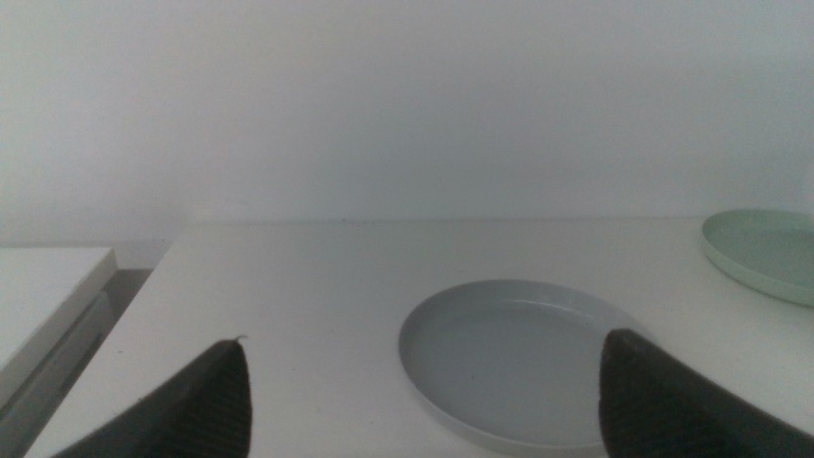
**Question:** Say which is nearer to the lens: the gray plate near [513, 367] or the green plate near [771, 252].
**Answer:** gray plate

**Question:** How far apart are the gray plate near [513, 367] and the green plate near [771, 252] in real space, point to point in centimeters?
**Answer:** 34.0

